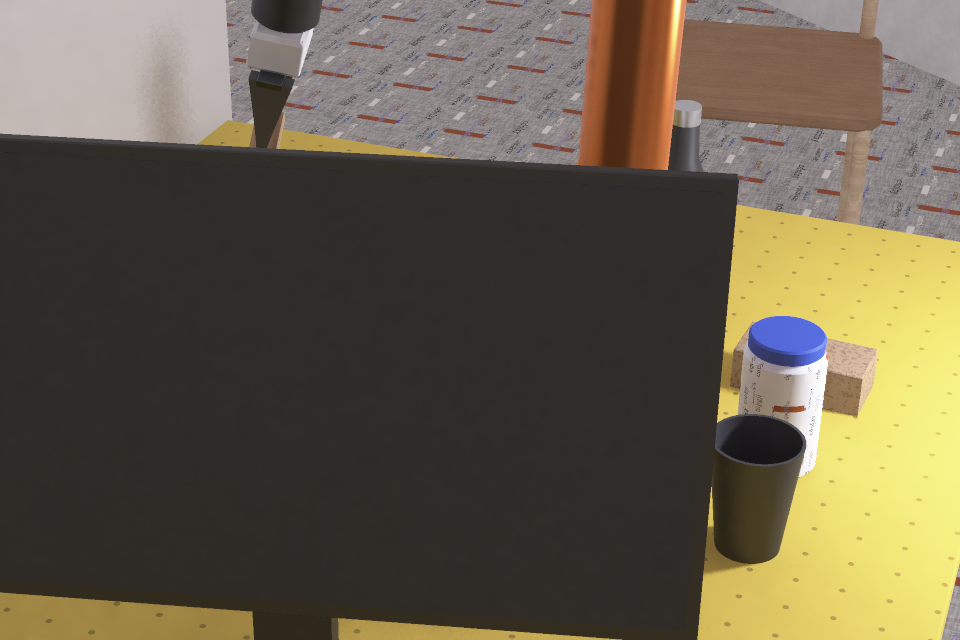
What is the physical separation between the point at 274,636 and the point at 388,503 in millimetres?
151

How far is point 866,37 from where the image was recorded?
11.225ft

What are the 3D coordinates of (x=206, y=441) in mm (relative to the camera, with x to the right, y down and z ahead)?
(-177, 79, 1185)

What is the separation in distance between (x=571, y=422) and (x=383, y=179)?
0.199m

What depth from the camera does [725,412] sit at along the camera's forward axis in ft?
5.707

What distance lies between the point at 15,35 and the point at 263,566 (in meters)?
0.839

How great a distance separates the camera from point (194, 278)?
1127 millimetres

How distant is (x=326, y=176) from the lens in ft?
3.556

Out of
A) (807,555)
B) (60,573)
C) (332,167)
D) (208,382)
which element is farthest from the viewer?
(807,555)

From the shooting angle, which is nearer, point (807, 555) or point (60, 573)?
point (60, 573)

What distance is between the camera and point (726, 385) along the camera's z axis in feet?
5.850

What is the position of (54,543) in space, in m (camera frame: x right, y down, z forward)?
(-0.288, 0.151, 1.238)

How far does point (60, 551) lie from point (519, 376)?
13.69 inches

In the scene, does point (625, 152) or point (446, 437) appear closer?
point (446, 437)

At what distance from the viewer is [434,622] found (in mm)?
1238

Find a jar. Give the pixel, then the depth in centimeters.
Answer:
(786,376), 157.9 centimeters

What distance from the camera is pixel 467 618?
1234mm

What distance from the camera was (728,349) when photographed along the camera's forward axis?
6.051 feet
